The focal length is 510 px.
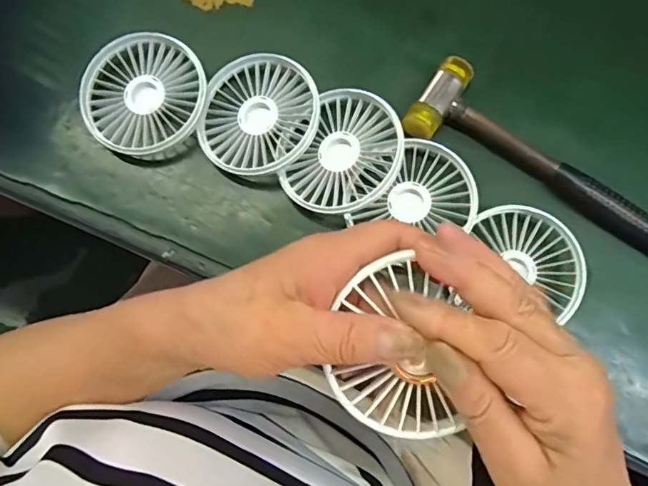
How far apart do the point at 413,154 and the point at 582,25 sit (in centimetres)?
17.8

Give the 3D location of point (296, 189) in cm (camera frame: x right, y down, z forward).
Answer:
(-1.9, -3.7, 35.5)

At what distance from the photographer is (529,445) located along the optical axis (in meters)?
0.206

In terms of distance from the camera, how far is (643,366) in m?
0.346

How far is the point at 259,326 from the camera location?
21.4cm

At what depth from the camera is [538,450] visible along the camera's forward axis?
20.6 cm

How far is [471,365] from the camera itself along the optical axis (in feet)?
0.690

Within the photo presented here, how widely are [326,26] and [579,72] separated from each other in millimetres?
198

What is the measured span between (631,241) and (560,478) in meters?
0.222

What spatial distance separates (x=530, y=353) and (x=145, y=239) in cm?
26.4

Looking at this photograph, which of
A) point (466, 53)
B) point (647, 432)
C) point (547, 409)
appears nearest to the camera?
point (547, 409)

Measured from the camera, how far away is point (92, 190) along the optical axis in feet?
1.191

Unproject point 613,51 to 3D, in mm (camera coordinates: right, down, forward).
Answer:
(227, -150, 399)

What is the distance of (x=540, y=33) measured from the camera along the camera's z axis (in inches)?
15.46

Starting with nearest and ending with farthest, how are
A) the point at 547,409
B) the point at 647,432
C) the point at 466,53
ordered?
the point at 547,409 < the point at 647,432 < the point at 466,53

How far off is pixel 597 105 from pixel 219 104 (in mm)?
286

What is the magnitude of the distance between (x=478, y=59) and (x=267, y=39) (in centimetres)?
15.9

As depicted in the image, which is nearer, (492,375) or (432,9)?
(492,375)

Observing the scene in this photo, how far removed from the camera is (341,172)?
13.77 inches

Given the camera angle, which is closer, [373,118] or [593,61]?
[373,118]

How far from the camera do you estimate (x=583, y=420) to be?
0.646 feet

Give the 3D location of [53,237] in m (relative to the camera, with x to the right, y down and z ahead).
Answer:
(-0.595, -0.012, 1.119)

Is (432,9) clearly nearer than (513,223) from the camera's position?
No
